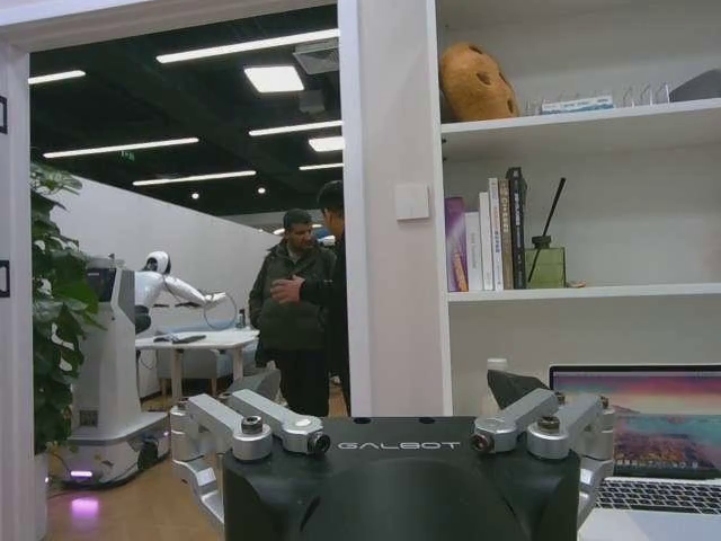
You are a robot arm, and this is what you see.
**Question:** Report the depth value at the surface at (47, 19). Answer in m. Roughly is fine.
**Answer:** 1.4 m

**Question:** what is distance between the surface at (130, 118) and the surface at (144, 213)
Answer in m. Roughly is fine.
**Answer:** 2.8 m

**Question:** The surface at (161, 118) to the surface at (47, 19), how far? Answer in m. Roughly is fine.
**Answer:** 5.6 m

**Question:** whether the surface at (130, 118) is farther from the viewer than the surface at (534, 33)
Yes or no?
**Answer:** yes

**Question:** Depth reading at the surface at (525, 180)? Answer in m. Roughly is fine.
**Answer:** 1.1 m

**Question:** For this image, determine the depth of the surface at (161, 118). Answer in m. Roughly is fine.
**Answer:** 6.4 m

